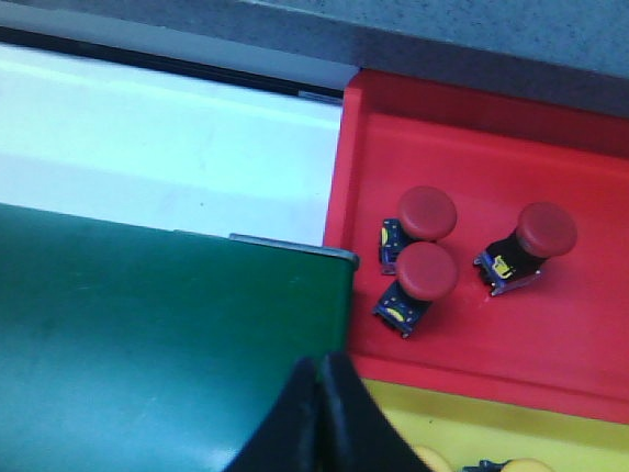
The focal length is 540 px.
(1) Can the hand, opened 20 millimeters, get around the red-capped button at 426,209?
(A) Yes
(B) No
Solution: B
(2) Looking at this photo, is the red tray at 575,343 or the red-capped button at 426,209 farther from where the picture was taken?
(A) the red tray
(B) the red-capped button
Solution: A
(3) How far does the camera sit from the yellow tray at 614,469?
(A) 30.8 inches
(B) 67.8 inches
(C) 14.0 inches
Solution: C
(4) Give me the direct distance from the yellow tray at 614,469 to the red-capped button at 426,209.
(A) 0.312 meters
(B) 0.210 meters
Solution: B
